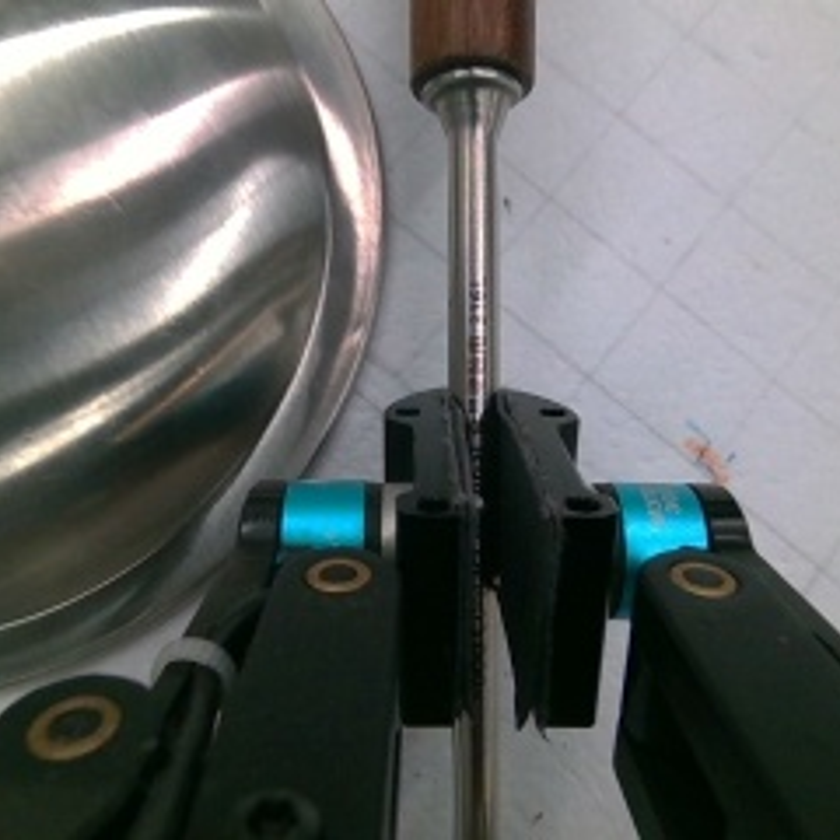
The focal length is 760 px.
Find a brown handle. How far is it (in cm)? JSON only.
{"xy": [453, 36], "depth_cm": 9.0}
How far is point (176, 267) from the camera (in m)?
0.121
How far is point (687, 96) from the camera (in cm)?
13.1
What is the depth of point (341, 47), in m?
0.130
